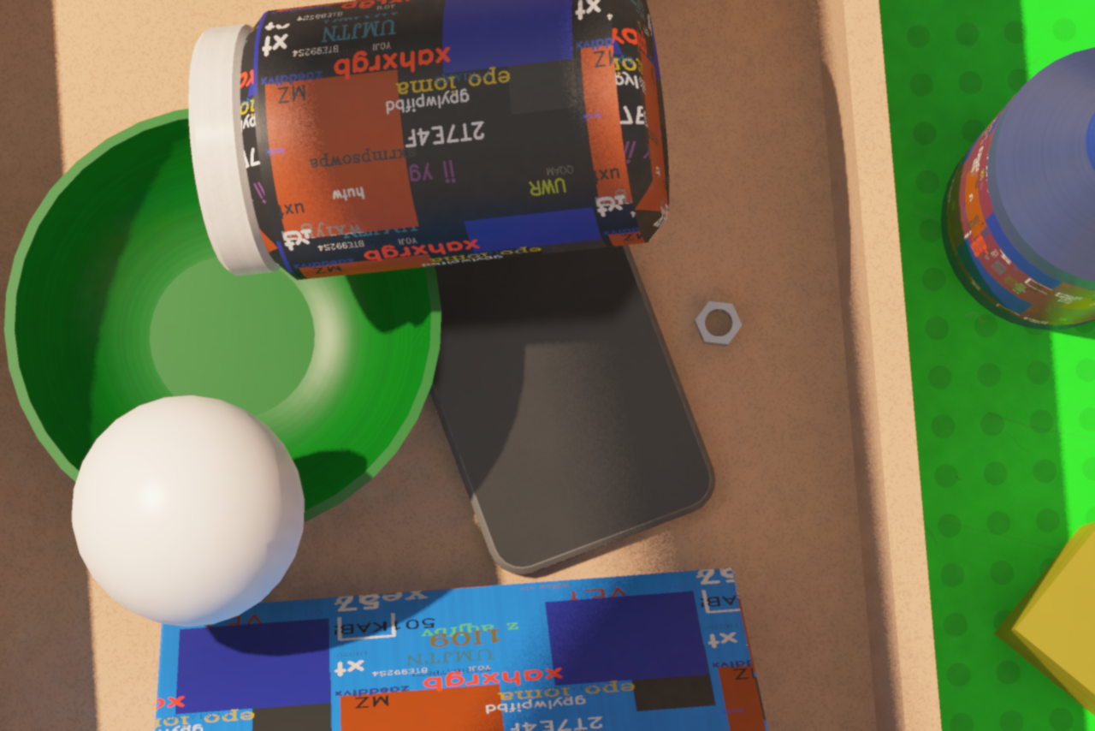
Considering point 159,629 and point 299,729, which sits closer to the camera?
point 299,729

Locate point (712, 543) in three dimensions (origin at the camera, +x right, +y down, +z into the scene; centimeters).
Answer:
(5.2, 5.6, 112.8)

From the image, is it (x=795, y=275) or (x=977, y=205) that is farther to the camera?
(x=795, y=275)

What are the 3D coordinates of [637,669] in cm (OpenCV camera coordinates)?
(2.6, 8.9, 105.6)

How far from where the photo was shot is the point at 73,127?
113.7cm

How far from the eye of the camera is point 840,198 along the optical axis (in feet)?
3.67

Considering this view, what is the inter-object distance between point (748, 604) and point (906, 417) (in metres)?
0.10

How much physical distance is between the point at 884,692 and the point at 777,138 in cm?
18.0

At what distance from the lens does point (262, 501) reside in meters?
1.02

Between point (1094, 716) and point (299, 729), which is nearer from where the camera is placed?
point (299, 729)

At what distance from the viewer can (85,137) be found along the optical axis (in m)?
1.14

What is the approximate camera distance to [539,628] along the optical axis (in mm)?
1079

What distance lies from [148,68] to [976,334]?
0.28 metres

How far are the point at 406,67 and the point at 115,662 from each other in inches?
8.99

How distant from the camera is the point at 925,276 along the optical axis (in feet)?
3.75

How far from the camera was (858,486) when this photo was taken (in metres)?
1.12

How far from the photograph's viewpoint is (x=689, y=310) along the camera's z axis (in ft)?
3.73
